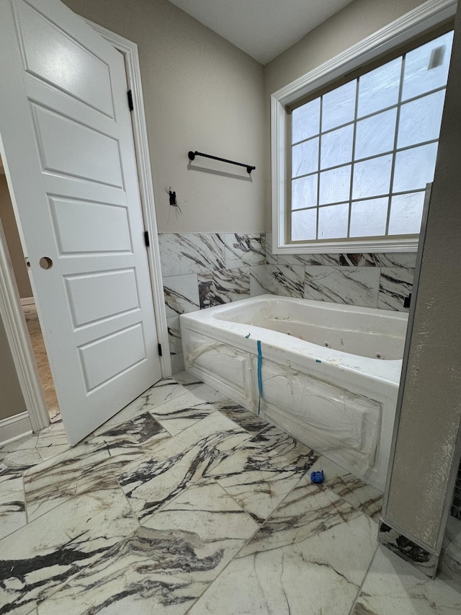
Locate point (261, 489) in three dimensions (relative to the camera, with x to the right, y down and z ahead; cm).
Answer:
(13, 78, 106)

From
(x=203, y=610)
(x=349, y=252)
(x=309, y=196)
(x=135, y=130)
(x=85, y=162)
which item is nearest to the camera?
(x=203, y=610)

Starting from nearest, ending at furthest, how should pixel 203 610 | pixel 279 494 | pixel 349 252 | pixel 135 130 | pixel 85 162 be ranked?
pixel 203 610, pixel 279 494, pixel 85 162, pixel 135 130, pixel 349 252

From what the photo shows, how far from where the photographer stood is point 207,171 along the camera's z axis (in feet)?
6.62

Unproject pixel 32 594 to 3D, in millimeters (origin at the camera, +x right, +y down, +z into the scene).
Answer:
(-609, 879, 758)

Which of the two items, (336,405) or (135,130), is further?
(135,130)

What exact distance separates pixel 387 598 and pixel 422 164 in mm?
2246

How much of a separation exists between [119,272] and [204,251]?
2.50ft

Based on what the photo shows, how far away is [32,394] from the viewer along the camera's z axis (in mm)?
1438

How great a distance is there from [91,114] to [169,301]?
1.19 m

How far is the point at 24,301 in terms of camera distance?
4.68m

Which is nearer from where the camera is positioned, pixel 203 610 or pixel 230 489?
pixel 203 610

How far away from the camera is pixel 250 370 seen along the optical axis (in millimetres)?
1454

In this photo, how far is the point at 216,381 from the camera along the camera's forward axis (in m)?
1.78

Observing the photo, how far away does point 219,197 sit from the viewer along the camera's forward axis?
7.00 ft

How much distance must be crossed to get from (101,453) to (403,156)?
2688mm

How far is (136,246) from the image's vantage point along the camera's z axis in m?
1.67

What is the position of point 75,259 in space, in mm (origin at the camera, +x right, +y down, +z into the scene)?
(-820, -252, 1312)

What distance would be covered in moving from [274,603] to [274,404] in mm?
747

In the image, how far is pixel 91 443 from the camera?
4.48ft

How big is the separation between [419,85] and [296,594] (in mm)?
2709

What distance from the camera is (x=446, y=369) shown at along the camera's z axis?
24.4 inches
